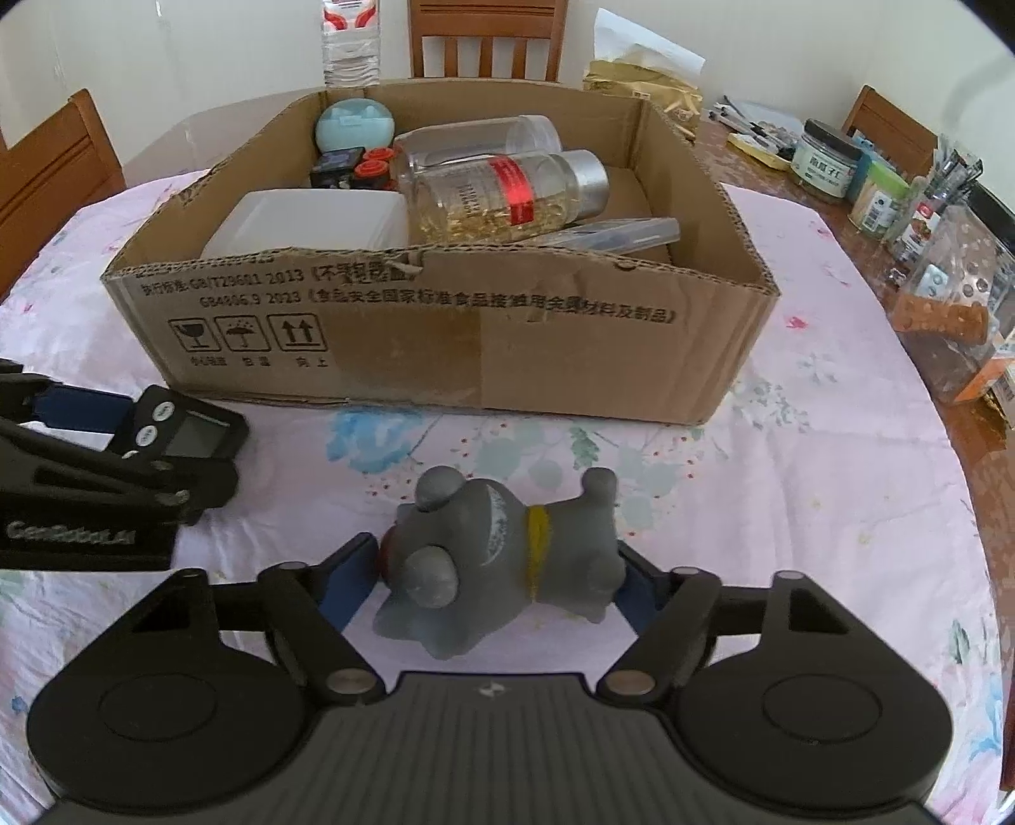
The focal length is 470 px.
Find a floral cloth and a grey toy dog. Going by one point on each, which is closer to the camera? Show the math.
Floral cloth: at (826, 468), depth ≈ 18.3 cm
Grey toy dog: at (467, 554), depth ≈ 11.1 cm
Comparison: 11.1 < 18.3
Closer to the camera: grey toy dog
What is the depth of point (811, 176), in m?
0.357
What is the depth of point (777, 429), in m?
0.194
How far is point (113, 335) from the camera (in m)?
0.213
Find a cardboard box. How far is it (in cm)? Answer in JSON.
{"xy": [498, 327], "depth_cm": 14.9}
